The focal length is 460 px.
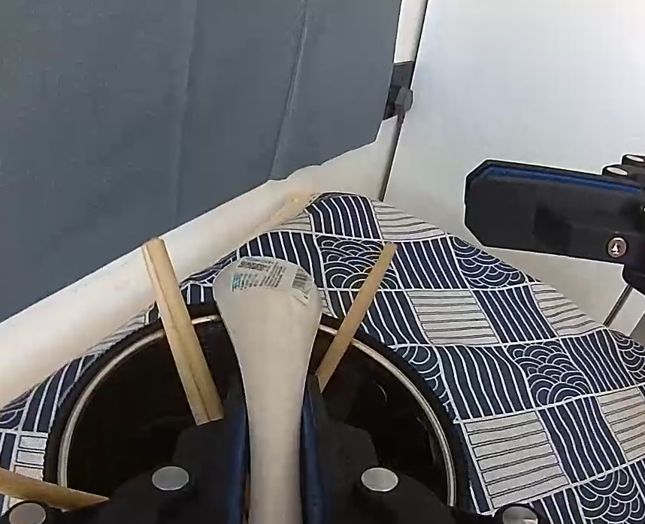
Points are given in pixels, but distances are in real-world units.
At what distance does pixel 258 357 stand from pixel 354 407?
43 millimetres

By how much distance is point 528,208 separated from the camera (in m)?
0.107

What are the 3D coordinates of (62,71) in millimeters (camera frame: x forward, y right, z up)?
(238, -159, 121)

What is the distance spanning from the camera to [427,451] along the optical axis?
0.116 metres

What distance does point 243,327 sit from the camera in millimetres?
117

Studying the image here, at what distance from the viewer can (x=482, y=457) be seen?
29.0 centimetres

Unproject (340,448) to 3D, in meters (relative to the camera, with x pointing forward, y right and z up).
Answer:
(0.090, 0.004, -0.038)

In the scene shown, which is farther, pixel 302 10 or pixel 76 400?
pixel 302 10

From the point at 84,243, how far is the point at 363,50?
40.7 cm

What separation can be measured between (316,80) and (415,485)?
475 mm

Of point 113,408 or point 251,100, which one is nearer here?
point 113,408

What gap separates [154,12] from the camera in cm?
27.4

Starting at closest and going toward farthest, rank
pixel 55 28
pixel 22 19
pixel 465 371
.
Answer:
pixel 22 19, pixel 55 28, pixel 465 371

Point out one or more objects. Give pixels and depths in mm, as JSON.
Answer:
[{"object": "pale grey rice paddle", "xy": [275, 463], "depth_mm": 93}, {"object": "tablecloth", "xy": [534, 357], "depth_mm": 382}]

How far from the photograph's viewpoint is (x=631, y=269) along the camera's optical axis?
0.307ft

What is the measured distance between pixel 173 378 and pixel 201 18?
29.3cm

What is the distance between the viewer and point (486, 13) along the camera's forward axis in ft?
1.918

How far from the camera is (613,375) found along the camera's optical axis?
14.98 inches
